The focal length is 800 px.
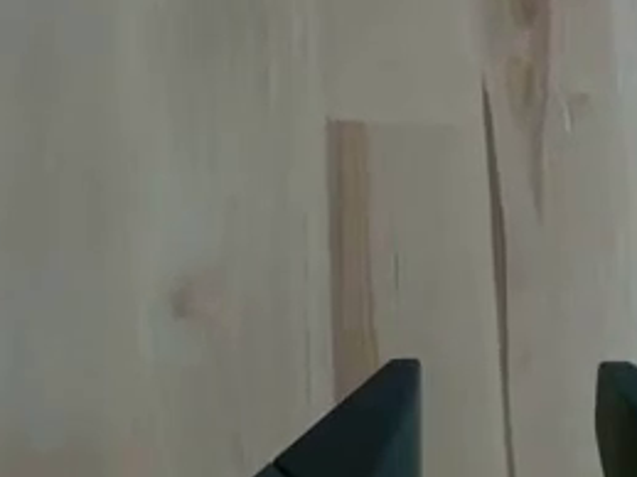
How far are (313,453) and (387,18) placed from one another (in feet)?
0.53

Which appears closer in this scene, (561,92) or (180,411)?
(180,411)

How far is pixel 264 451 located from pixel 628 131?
13.4cm

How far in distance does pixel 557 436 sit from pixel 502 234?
0.179 feet

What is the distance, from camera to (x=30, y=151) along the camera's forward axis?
0.626 ft

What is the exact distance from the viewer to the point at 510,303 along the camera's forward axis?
0.668 ft

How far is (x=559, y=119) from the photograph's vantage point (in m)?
0.22

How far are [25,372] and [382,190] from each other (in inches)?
3.57

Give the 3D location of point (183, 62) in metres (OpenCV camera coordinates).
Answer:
(-0.031, -0.042, 0.201)

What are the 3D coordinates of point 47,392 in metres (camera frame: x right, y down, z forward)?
(-0.056, 0.033, 0.181)

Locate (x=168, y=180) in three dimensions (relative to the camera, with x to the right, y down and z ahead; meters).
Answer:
(-0.034, -0.013, 0.195)

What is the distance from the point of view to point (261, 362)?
0.19 m

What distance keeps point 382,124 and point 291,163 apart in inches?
1.03

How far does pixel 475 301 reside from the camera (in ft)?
0.66

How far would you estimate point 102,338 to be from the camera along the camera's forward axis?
18.5cm

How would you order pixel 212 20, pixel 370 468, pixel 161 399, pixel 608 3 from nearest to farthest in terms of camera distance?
1. pixel 370 468
2. pixel 161 399
3. pixel 212 20
4. pixel 608 3

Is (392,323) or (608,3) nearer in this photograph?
(392,323)

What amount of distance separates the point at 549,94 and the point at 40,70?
12.9 centimetres

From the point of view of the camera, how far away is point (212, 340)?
18.9 cm

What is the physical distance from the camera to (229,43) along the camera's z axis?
20.4 centimetres

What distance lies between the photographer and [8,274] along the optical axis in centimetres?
18.5

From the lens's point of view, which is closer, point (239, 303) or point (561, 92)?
point (239, 303)

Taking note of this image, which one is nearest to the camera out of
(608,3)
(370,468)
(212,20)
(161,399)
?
(370,468)
